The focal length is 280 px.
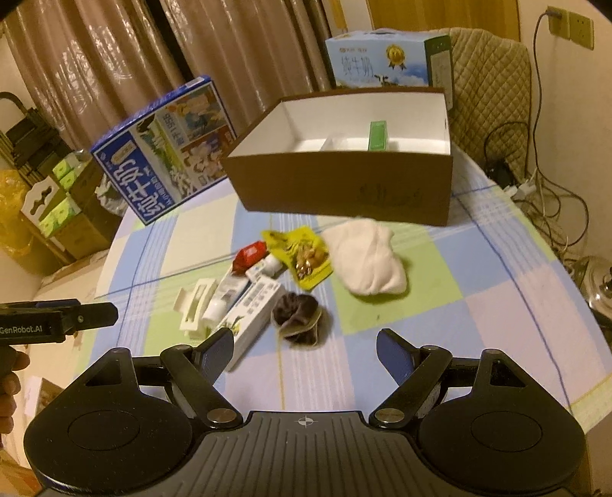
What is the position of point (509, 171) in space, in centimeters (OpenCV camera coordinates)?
(70.0, -31.8, 76.1)

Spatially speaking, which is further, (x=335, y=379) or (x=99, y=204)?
(x=99, y=204)

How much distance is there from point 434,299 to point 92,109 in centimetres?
202.7

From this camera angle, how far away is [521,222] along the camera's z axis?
1.082 feet

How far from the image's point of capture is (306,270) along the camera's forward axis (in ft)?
1.222

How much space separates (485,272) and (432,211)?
109mm

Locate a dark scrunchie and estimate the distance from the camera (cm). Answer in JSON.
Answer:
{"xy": [297, 312], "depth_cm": 30.7}

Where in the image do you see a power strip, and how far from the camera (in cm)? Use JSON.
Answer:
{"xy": [525, 187], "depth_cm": 57.2}

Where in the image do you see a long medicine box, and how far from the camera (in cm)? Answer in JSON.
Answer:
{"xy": [249, 314], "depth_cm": 33.5}

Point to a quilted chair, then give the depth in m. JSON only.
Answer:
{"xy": [493, 84], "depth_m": 0.576}

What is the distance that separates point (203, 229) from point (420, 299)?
39.9cm

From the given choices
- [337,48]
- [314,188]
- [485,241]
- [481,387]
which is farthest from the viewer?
[337,48]

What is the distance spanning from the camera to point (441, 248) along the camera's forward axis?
0.349 m

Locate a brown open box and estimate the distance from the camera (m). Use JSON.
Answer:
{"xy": [344, 187], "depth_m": 0.381}

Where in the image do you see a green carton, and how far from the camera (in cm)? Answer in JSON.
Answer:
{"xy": [377, 135], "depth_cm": 45.2}

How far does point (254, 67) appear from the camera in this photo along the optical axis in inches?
50.02

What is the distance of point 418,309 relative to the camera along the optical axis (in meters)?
0.307

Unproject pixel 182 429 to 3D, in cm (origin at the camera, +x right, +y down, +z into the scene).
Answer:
(-2.6, 3.5, 5.0)

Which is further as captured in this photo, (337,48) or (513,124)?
(513,124)

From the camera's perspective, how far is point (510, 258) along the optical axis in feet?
0.996

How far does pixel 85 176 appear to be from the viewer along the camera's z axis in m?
1.034

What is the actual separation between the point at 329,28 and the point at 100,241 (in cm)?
156.6

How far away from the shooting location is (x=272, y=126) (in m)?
0.535
